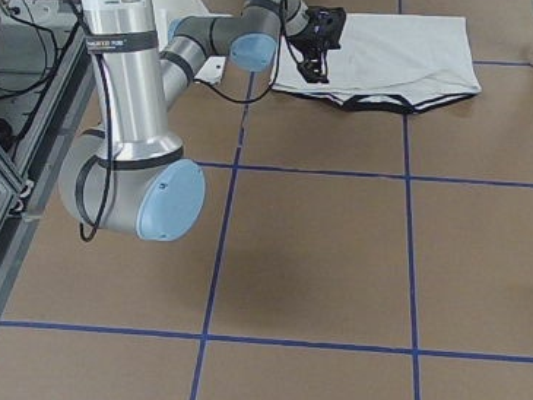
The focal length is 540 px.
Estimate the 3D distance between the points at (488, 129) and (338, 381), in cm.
72.0
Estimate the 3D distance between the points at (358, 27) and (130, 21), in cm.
96.9
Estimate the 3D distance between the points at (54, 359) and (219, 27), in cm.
68.8
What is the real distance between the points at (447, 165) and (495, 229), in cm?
19.0
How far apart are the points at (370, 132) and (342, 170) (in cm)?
13.4
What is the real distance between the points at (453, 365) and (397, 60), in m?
0.813
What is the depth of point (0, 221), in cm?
203.3
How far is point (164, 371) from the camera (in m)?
0.986
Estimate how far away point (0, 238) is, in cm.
205.2
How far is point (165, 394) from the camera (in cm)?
96.2
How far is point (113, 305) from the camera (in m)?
1.059
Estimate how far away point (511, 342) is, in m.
1.020
